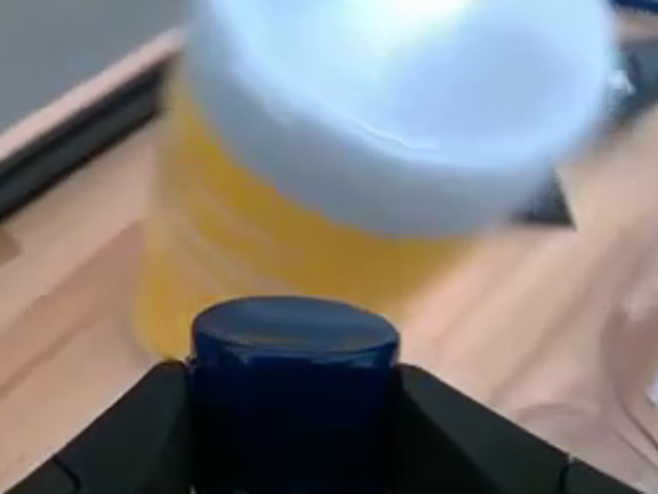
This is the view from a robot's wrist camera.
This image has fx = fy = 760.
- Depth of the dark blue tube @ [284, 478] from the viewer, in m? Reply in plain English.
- The dark blue tube @ [284, 478] lies at roughly 0.095 metres from the camera.
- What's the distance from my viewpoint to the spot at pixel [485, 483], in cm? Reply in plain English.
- The distance from the camera to the spot at pixel [485, 483] is 7.5 centimetres.
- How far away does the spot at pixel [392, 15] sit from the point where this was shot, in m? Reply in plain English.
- The range from the camera to the spot at pixel [392, 15] is 0.176 metres.
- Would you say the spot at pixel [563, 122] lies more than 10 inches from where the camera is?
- nope
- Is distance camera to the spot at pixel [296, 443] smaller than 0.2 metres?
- yep
